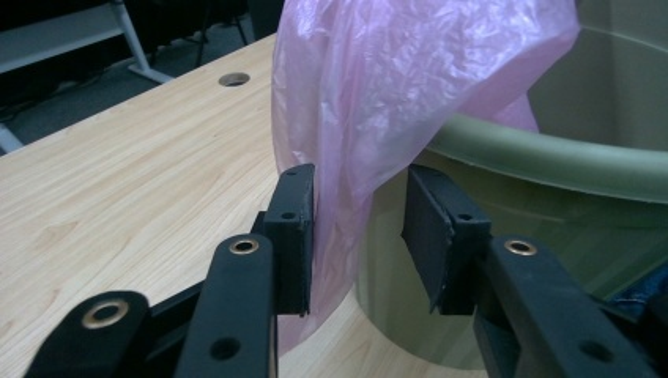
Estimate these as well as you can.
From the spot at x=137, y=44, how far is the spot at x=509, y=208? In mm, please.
Roughly 2247 millimeters in a straight line.

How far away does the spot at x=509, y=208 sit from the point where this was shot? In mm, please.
The depth is 110 millimeters.

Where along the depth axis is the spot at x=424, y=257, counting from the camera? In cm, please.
Looks like 9 centimeters.

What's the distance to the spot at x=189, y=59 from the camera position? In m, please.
Somewhere near 2.09 meters.

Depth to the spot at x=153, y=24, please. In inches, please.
Close to 79 inches.

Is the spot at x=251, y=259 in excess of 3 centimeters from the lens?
yes

